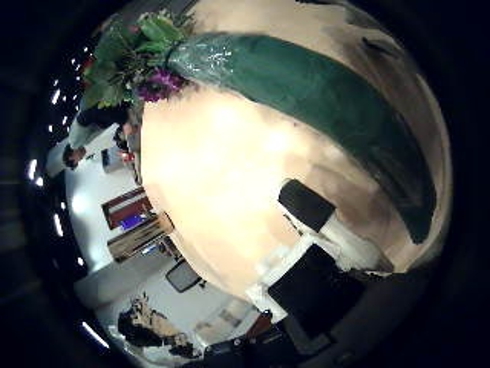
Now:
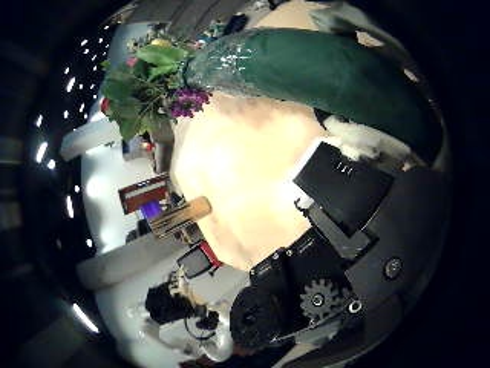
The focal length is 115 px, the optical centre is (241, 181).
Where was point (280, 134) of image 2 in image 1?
[203, 123]
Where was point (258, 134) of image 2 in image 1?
[182, 131]
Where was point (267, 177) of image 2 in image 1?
[202, 193]
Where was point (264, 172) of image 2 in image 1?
[197, 186]
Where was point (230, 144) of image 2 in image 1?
[165, 151]
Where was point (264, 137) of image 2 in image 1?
[187, 133]
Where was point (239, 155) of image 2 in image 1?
[173, 164]
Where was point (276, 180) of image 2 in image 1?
[212, 198]
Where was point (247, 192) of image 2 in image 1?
[190, 212]
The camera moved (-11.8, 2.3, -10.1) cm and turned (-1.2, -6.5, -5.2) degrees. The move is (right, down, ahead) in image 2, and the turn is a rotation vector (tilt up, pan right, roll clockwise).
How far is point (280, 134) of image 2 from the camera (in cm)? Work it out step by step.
In image 1: (203, 123)
Lens distortion: too large to triangulate
Depth ≈ 24.5 cm
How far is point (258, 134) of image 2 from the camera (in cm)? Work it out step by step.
In image 1: (182, 131)
Lens distortion: too large to triangulate
Depth ≈ 28.8 cm
